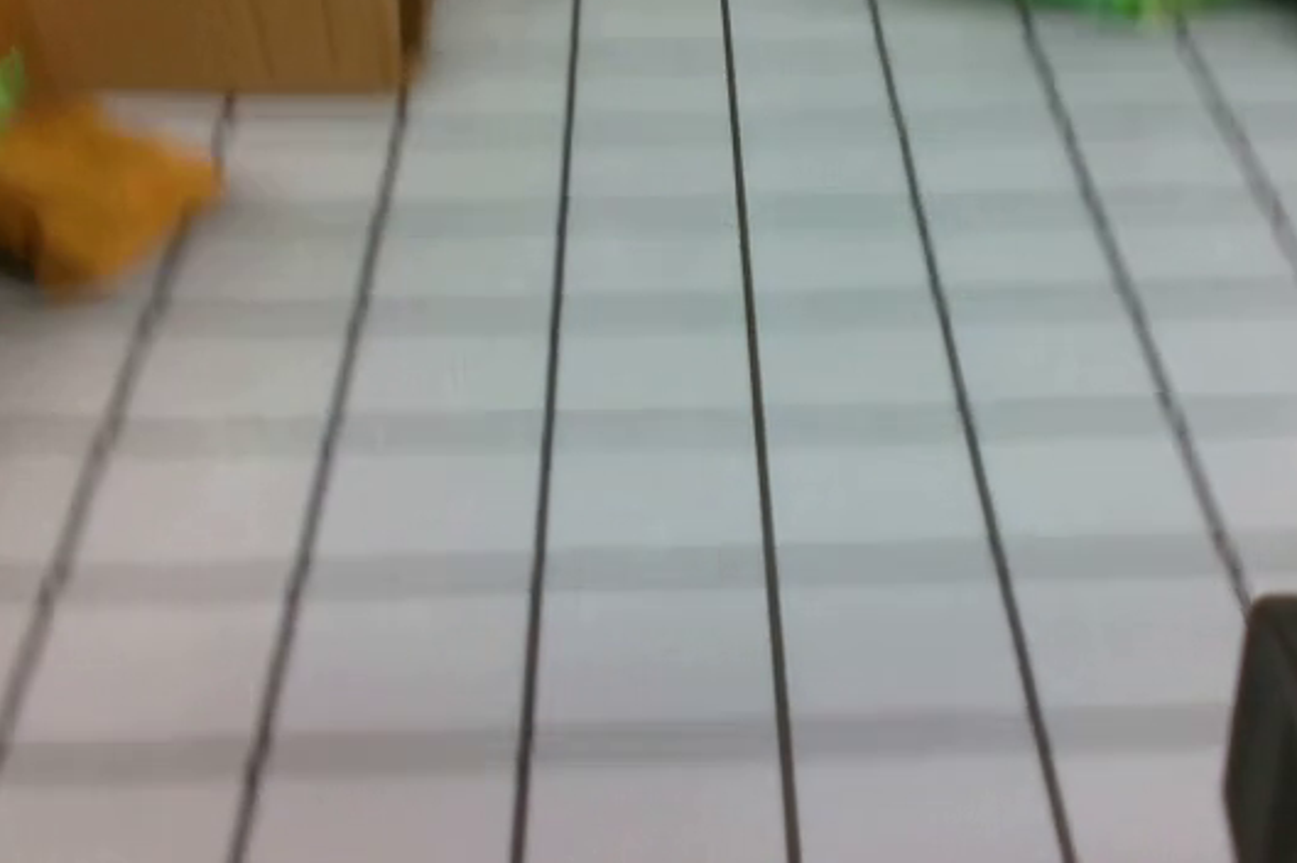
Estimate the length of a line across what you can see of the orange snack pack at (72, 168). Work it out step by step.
Actual size ≈ 4.3 cm
Edges: (23, 263), (102, 113)
Size in pixels = √((102 - 23)² + (263 - 113)²) = 170 px
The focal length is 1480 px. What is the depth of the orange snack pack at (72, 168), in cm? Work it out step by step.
Distance = focal length × actual size / size in pixels = 1480 × 4.3 / 170 = 37.4 cm
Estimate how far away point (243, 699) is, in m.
0.278
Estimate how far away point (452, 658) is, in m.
0.287
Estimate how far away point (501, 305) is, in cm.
36.3
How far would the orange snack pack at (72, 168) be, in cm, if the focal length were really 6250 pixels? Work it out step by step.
Distance = focal length × actual size / size in pixels = 6250 × 4.3 / 170 = 158.1 cm
